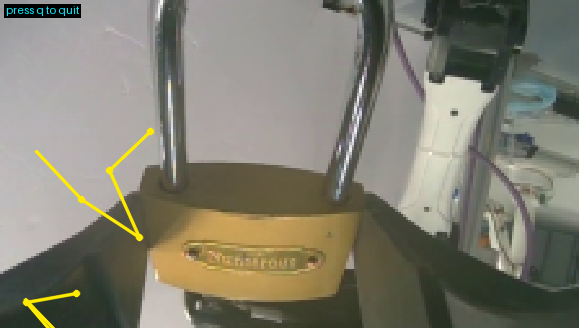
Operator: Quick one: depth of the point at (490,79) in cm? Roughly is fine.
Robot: The camera is 46 centimeters from the point at (490,79).
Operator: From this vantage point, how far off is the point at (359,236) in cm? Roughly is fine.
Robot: It's about 13 centimeters away.
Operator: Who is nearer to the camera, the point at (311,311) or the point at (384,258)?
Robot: I'd say the point at (384,258).
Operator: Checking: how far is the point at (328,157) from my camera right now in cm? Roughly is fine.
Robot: Roughly 79 centimeters from the viewpoint.
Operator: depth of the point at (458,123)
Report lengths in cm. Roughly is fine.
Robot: Looks like 50 centimeters.
